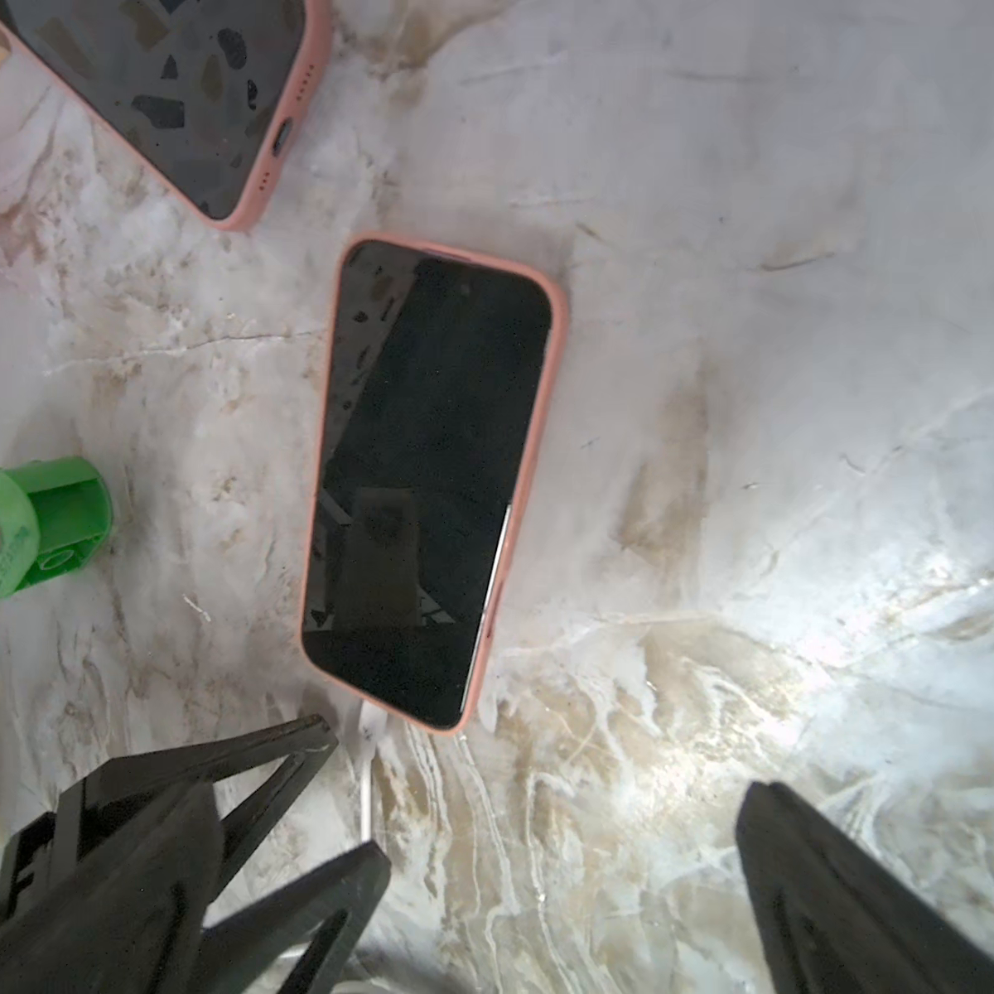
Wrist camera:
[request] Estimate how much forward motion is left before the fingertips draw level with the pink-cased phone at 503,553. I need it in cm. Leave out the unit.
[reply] 8.8
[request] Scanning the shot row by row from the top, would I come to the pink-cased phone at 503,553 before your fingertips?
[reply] yes
